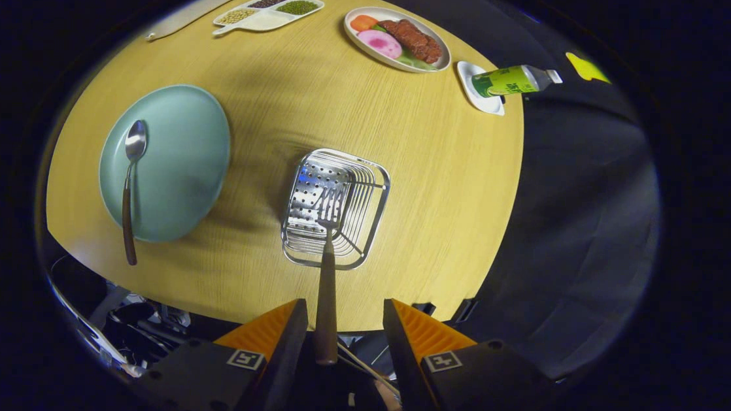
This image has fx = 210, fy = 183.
The depth of the spot at (503,155) is 38.7 centimetres.
The picture puts the spot at (187,262) at a depth of 19.9 centimetres.
In this image, the depth of the spot at (335,162) is roughly 25.0 centimetres.
The estimated distance from the spot at (187,262) to the spot at (270,359) is 23.3 centimetres.
The depth of the spot at (291,125) is 22.7 centimetres.
The distance from the camera to the spot at (270,359) comes out to 6.3 centimetres.
